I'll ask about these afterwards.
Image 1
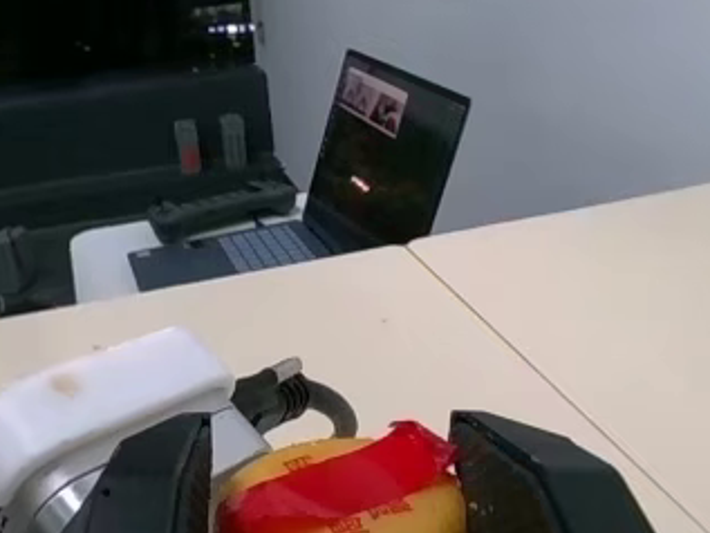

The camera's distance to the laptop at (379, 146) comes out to 104.9 centimeters.
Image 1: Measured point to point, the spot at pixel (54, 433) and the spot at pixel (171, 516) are 5.3 centimeters apart.
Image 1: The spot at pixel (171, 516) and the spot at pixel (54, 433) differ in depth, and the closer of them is the spot at pixel (171, 516).
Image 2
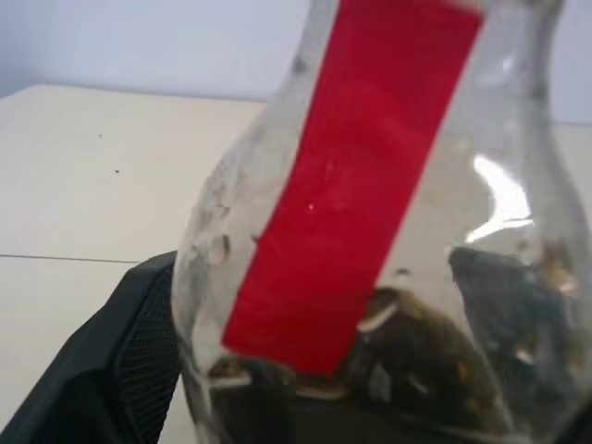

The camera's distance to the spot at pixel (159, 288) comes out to 6.6 centimeters.
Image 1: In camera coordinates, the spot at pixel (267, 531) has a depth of 9.1 centimeters.
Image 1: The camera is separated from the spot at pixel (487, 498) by 8.5 centimeters.
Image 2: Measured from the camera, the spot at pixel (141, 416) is 6.8 centimeters away.
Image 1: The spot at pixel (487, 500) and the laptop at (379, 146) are 97.8 centimeters apart.
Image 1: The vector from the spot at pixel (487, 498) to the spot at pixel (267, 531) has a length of 2.3 centimeters.
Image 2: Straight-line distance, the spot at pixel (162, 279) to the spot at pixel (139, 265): 1.1 centimeters.
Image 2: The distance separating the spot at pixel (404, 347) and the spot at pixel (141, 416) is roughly 5.1 centimeters.
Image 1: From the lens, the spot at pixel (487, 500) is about 8.5 centimeters away.
